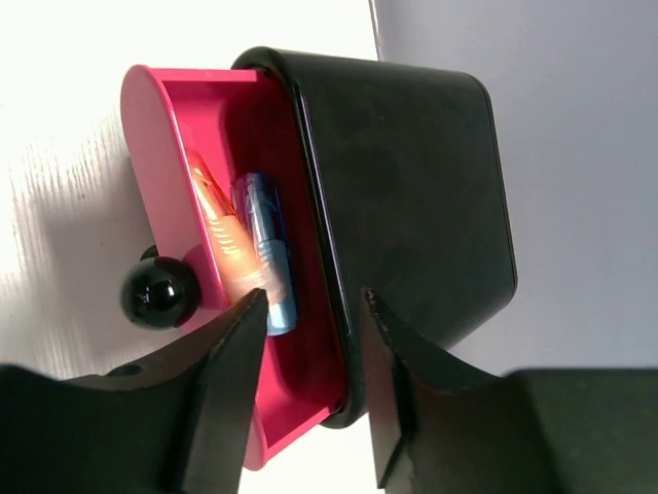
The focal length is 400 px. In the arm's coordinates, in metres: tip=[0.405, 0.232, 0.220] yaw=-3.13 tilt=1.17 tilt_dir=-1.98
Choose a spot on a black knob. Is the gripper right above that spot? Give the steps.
Black knob: pixel (160, 292)
Spot straight below the gripper: (130, 296)
Gap right in the picture ≈ -0.040 m (as if seen from straight overhead; perspective puts the point's pixel right of the landing spot)
Gap up in the picture ≈ 0.001 m
Picture right, in the arm's axes = (cos(yaw), sin(yaw)) = (cos(-3.13), sin(-3.13)) = (-1.000, -0.012)
Picture up, in the arm's axes = (-sin(yaw), cos(yaw)) = (0.012, -1.000)
Move = gap right * picture right + gap up * picture up = -0.040 * (-1.000, -0.012) + 0.001 * (0.012, -1.000) = (0.040, -0.001) m
Target = tip + move = (0.405, 0.232) + (0.040, -0.001) = (0.445, 0.231) m
Length of the move = sqrt(0.040^2 + (-0.001)^2) = 0.040 m
Lined up (within 0.02 m)? 0.040 >= 0.02, so no
